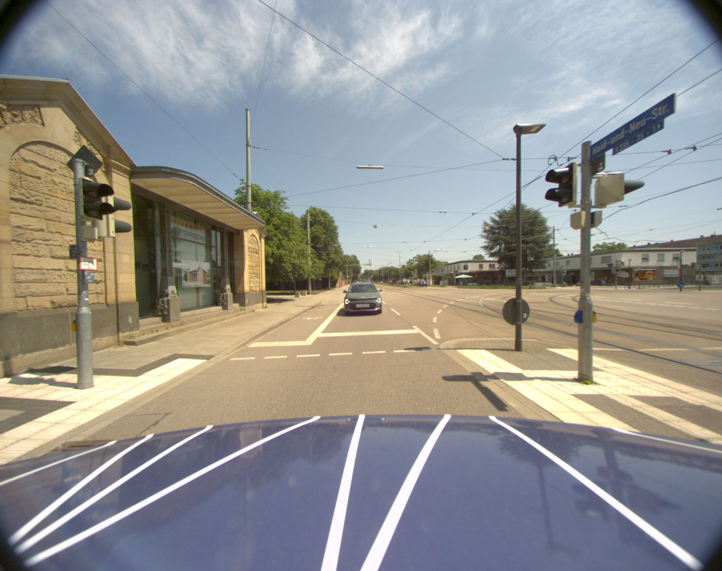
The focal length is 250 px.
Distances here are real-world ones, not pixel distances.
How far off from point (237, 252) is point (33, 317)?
8.31 metres

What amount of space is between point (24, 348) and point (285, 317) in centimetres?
823

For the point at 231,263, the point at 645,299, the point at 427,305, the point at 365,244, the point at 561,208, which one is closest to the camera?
the point at 561,208

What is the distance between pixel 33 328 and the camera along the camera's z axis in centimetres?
446

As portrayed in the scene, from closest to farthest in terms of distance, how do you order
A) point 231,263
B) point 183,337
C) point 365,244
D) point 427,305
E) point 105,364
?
point 105,364, point 183,337, point 231,263, point 427,305, point 365,244

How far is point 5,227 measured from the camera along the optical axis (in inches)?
164

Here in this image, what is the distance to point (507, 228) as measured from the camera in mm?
55668

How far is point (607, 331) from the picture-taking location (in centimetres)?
761

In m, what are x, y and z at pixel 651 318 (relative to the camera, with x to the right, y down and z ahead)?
(11.11, 1.14, 9.74)

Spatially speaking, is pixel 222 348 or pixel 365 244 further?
pixel 365 244

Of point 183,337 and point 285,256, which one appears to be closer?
point 183,337

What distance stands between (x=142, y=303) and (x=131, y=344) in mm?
2434

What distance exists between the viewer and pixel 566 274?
63.7 metres

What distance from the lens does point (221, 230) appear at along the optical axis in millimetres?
10880

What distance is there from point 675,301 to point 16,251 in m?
28.2

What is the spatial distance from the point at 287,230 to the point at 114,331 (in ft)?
48.6

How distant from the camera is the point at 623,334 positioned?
7231 mm

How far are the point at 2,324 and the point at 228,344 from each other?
3.73m

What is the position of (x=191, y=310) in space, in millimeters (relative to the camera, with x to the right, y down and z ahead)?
(-6572, 832, 9739)

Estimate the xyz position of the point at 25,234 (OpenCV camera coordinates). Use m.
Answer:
(-5.89, -0.94, 4.43)

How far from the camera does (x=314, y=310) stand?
15949mm

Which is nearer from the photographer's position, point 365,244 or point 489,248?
point 365,244

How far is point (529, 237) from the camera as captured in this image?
170ft
